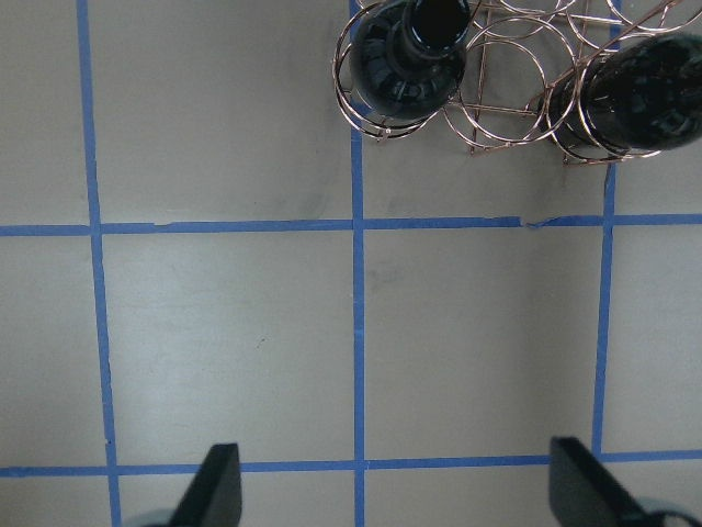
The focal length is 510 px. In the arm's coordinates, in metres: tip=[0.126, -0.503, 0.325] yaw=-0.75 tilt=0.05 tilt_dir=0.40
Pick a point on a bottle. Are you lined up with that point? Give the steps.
Bottle: at (400, 79)
Going straight down, the gripper lands at: (359, 302)
Gap right in the image ≈ 0.021 m
Gap up in the image ≈ 0.154 m
Image right, in the arm's axes = (cos(yaw), sin(yaw)) = (cos(-0.75), sin(-0.75)) = (0.732, -0.682)
Image up, in the arm's axes = (-sin(yaw), cos(yaw)) = (0.682, 0.732)
Move = gap right · image right + gap up · image up = 0.021 · (0.732, -0.682) + 0.154 · (0.682, 0.732) = (0.120, 0.098) m
Goal = tip + move = (0.126, -0.503) + (0.120, 0.098) = (0.246, -0.405) m
Distance to move = √(0.120² + 0.098²) = 0.155 m
Lined up (within 0.02 m)? 0.155 ≥ 0.02, so no
